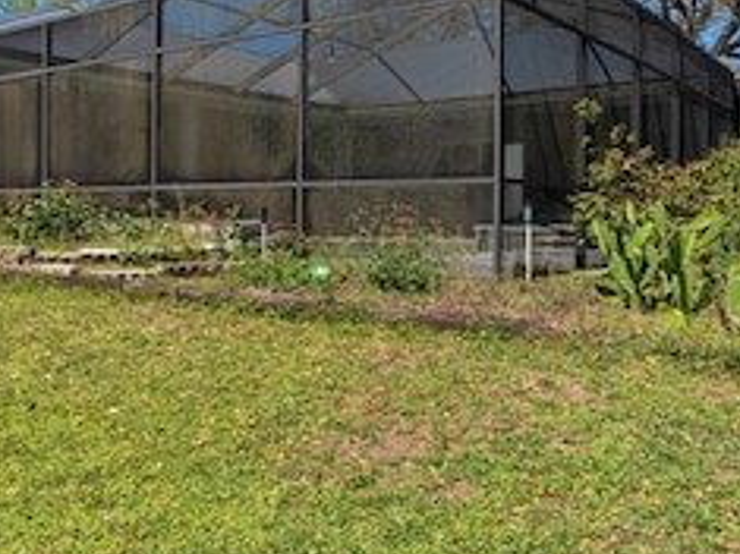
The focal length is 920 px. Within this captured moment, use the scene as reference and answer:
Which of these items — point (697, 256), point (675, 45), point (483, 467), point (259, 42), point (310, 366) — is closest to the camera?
point (483, 467)

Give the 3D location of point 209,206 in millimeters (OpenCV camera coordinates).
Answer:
(-1788, -804, 10069)

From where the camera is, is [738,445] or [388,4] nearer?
[738,445]

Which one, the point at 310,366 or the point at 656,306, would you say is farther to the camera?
the point at 656,306

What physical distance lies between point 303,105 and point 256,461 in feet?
20.2

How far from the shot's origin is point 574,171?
9497 mm

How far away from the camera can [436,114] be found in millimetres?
8622

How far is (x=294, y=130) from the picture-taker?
30.7 ft

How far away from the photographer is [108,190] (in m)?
11.1

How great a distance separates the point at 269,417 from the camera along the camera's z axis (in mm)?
4134

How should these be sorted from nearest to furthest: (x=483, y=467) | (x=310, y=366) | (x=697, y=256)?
1. (x=483, y=467)
2. (x=310, y=366)
3. (x=697, y=256)

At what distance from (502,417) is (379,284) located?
335cm

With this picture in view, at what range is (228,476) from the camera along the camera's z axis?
3470mm

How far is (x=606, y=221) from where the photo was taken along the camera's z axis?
7.60 meters

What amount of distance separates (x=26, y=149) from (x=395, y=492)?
34.1 feet

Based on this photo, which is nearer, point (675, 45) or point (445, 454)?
point (445, 454)

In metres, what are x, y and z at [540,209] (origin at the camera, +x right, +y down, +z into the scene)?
(1.62, -0.67, 8.87)

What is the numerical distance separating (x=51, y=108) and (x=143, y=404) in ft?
28.2

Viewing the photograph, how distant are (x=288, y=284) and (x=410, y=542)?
4.77 metres

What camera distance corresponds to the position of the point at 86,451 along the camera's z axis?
3.74 metres

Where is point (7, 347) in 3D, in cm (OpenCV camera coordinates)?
(-217, 41, 546)

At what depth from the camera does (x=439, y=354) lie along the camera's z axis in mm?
5237

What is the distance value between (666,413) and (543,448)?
77cm
